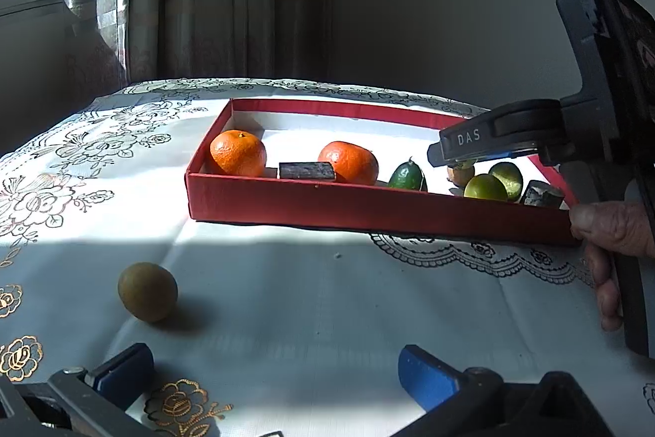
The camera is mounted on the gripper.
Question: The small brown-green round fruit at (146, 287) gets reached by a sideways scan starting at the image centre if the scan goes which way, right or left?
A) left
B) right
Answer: A

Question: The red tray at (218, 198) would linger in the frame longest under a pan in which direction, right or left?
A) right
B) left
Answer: B

